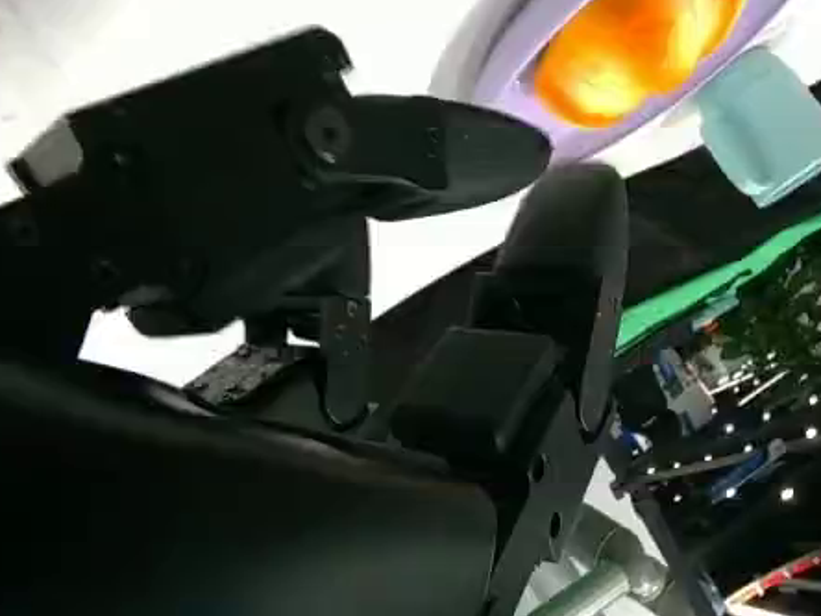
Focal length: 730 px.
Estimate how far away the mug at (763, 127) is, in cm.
50.5
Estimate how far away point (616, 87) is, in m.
0.30
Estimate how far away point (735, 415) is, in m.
5.12
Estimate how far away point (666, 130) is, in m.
0.59
